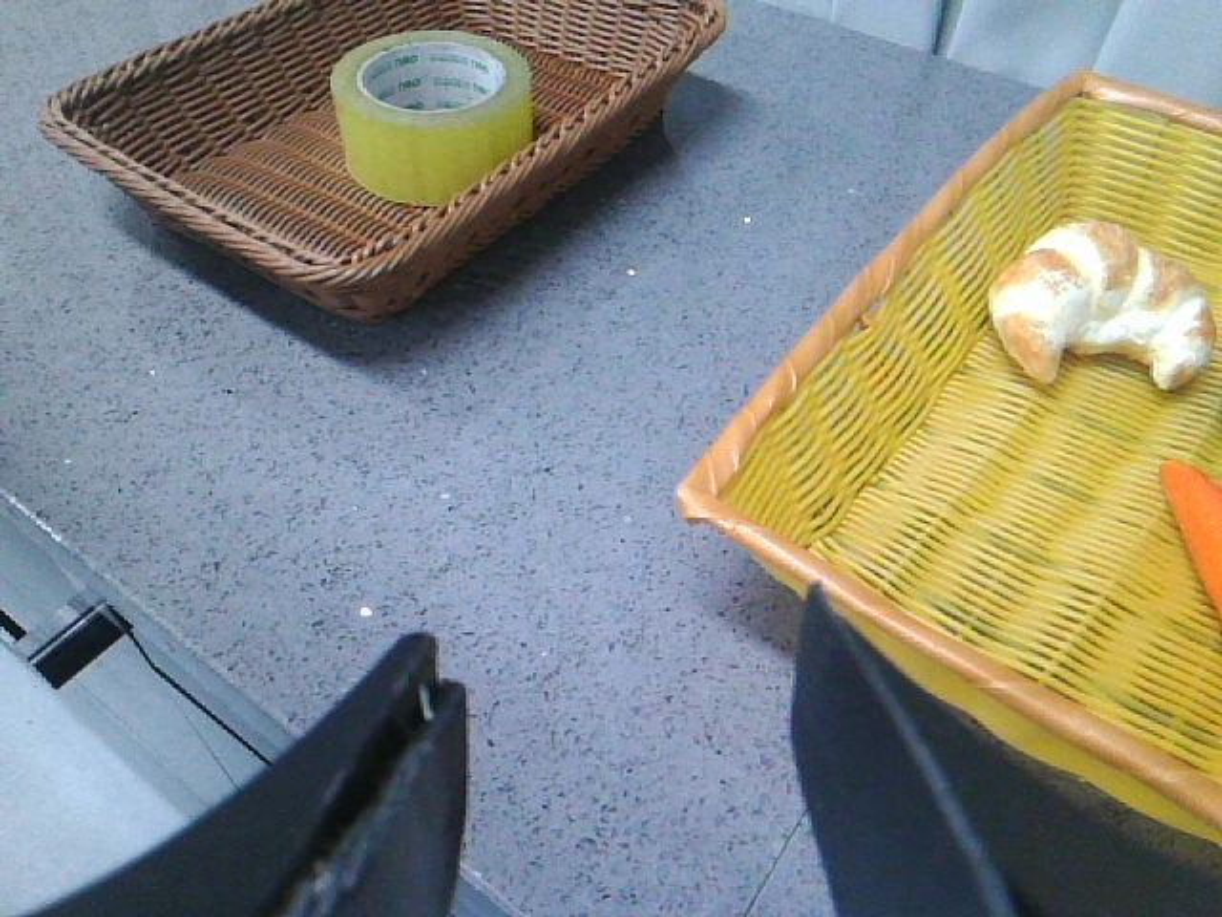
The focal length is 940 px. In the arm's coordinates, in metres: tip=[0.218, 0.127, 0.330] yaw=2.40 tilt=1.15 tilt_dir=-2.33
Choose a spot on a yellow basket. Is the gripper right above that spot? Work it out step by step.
Yellow basket: at (917, 518)
Where the gripper would land: below the picture
Error right in the picture ≈ 0.126 m
Error up in the picture ≈ 0.191 m
Picture right, in the arm's axes = (cos(yaw), sin(yaw)) = (cos(2.40), sin(2.40)) = (-0.737, 0.675)
Picture up, in the arm's axes = (-sin(yaw), cos(yaw)) = (-0.675, -0.737)
Move = error right × picture right + error up × picture up = 0.126 × (-0.737, 0.675) + 0.191 × (-0.675, -0.737) = (-0.222, -0.056) m
Target = tip + move = (0.218, 0.127) + (-0.222, -0.056) = (-0.004, 0.071) m
Distance to move = √((-0.222)² + (-0.056)²) = 0.229 m
Lined up (within 0.02 m)? 0.229 ≥ 0.02, so no
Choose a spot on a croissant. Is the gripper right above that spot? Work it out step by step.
Croissant: at (1106, 298)
Where the gripper would land: below the picture
Error right in the picture ≈ 0.225 m
Error up in the picture ≈ 0.289 m
Picture right, in the arm's axes = (cos(yaw), sin(yaw)) = (cos(2.40), sin(2.40)) = (-0.737, 0.675)
Picture up, in the arm's axes = (-sin(yaw), cos(yaw)) = (-0.675, -0.737)
Move = error right × picture right + error up × picture up = 0.225 × (-0.737, 0.675) + 0.289 × (-0.675, -0.737) = (-0.361, -0.061) m
Target = tip + move = (0.218, 0.127) + (-0.361, -0.061) = (-0.143, 0.066) m
Distance to move = √((-0.361)² + (-0.061)²) = 0.366 m
Lined up (within 0.02 m)? 0.366 ≥ 0.02, so no
